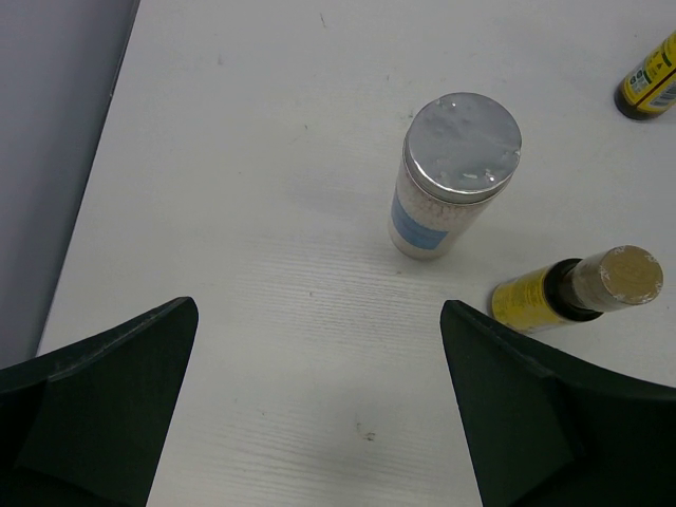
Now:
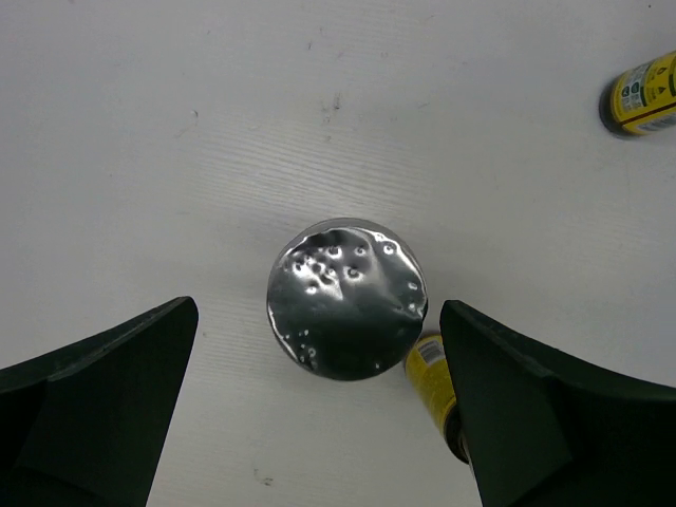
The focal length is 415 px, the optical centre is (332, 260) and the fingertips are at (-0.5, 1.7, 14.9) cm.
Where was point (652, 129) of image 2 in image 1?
[662, 103]
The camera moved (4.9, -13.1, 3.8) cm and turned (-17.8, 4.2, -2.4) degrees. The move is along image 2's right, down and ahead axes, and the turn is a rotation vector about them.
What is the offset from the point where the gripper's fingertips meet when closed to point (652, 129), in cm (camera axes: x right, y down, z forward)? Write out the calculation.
Match in image 1: (662, 103)
Lens distortion: small
With the camera's turn undone = (662, 103) rotated by (17.8, -4.2, 2.4) degrees = (677, -37)
Parallax in y = -37 − 129 = -166 px
Pixels from centre = -37 − 260 = -297 px
Depth = (focal length × move down − pixels from centre × move ahead) / parallax = (415 × (-13.1) − (-297) × 3.8) / (-166) = (-5436.5 − (-1128.6)) / (-166) = -4307.9 / (-166) = 26.0 cm
Right of the camera ≈ 20.4 cm
Down from the camera ≈ -8.4 cm
Offset = (right, down, depth) − fingertips = (20.4, -8.4, 26.0) − (-0.5, 1.7, 14.9) = (20.9, -10.1, 11.1) cm
Would closing now pinch that exact spot? no
